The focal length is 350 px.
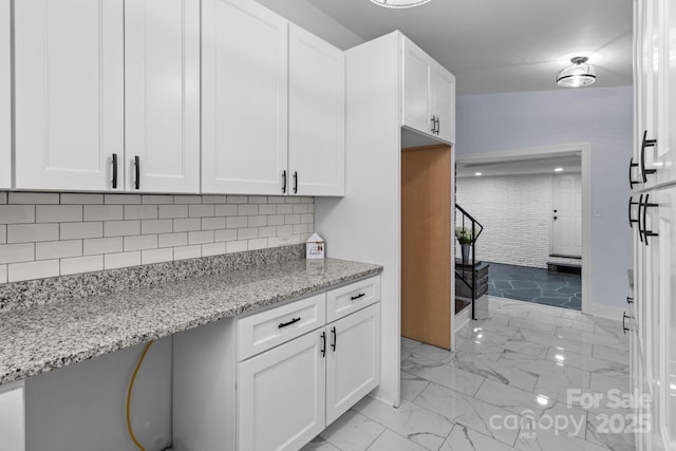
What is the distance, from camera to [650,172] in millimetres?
918

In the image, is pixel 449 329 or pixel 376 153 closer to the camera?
pixel 376 153

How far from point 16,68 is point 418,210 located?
281 centimetres

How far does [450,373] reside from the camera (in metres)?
2.75

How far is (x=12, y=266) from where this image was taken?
138 centimetres

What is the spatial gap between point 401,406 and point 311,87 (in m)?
2.12

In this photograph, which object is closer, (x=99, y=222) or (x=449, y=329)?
(x=99, y=222)

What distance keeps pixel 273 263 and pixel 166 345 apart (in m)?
0.79

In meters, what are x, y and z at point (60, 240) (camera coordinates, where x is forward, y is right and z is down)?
(1.50, -1.17, 0.06)

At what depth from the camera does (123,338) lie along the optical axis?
111 centimetres

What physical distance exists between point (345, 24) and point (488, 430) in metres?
3.04

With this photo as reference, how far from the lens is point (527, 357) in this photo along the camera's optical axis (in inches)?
119

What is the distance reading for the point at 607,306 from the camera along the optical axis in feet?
13.4

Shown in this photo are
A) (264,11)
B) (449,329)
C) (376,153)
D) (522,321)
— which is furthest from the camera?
(522,321)

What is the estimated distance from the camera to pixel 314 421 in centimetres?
184

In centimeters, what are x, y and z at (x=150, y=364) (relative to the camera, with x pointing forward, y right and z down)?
(181, -96, 71)

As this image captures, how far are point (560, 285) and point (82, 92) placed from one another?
7026 mm

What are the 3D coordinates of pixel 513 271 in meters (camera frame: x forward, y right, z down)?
(7.64, 3.79, 1.00)

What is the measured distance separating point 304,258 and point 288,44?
1402 millimetres

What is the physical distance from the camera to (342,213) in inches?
98.7

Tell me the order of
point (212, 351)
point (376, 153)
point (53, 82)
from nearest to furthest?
point (53, 82)
point (212, 351)
point (376, 153)

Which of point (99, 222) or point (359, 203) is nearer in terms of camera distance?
point (99, 222)

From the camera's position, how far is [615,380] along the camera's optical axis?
263 centimetres
